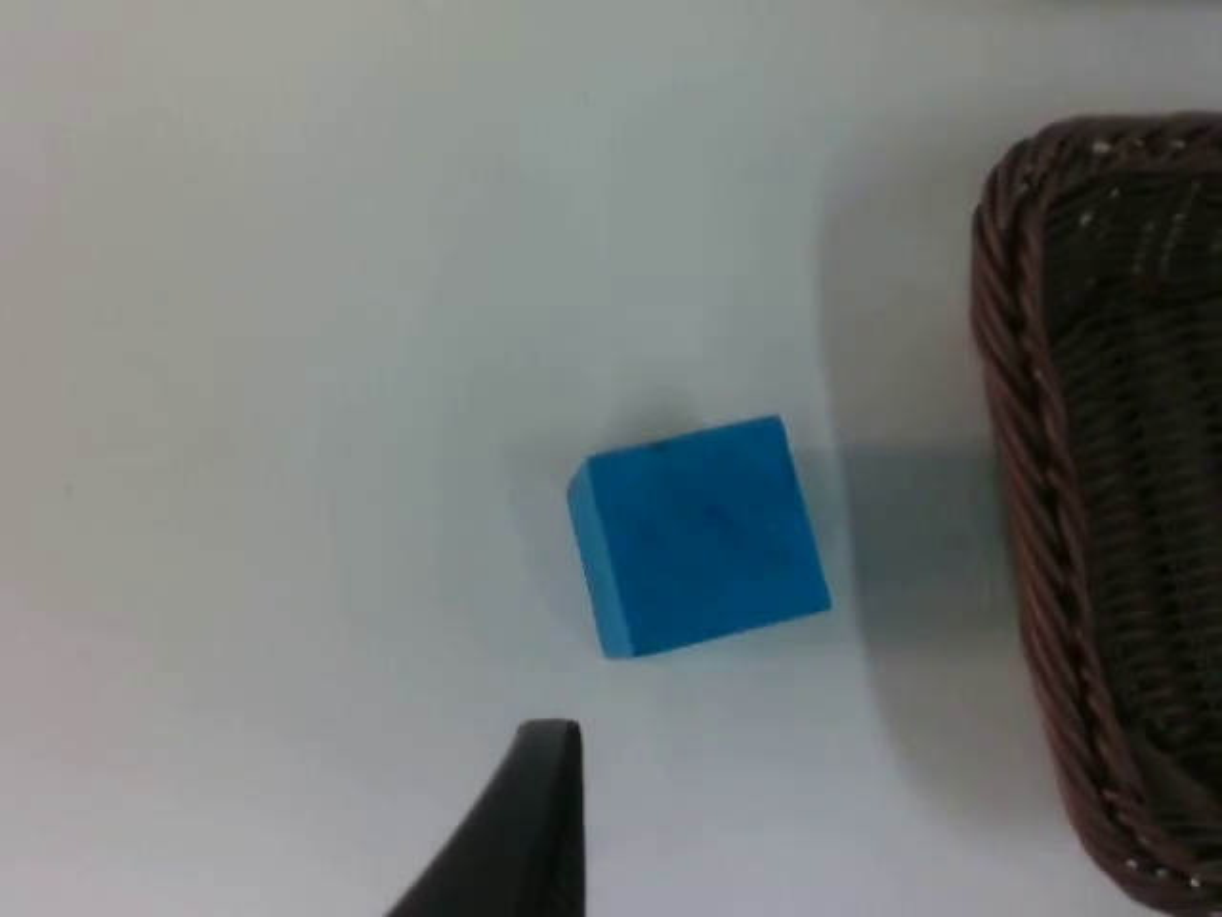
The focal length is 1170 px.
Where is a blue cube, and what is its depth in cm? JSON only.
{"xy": [703, 539], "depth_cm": 27.3}
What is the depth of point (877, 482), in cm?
33.2
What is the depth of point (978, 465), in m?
0.337
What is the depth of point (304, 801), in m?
0.293
